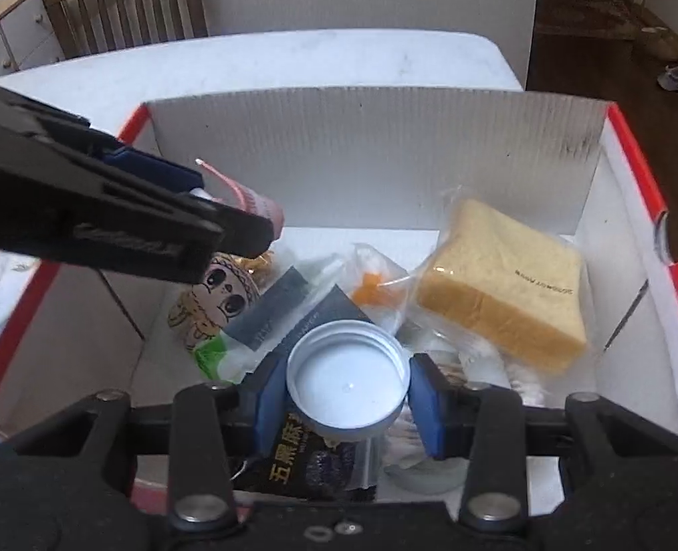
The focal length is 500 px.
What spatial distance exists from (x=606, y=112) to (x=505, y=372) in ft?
0.489

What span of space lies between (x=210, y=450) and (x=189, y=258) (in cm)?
7.6

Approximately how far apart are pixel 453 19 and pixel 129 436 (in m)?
1.281

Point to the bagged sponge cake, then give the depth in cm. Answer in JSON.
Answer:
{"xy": [503, 285], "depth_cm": 20.5}

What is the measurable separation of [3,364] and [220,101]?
177mm

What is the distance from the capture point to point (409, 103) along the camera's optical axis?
249 mm

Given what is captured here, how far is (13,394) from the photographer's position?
0.166 meters

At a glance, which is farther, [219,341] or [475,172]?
[475,172]

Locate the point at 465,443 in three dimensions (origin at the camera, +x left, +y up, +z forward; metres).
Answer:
(-0.026, -0.035, 0.096)

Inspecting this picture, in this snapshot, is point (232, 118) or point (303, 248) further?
point (303, 248)

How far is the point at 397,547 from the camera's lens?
0.052 meters

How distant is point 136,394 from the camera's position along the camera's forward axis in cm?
25.8

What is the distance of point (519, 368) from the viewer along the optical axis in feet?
0.671

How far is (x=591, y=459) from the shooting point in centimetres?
6.5

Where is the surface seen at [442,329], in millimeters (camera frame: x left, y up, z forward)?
(-45, -24, 215)

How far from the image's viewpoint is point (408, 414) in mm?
204

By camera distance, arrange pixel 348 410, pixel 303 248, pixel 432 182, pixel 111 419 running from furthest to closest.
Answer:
pixel 303 248, pixel 432 182, pixel 348 410, pixel 111 419

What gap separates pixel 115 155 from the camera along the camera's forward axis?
0.193 metres

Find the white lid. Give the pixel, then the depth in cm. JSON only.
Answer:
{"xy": [349, 380], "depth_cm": 14.0}
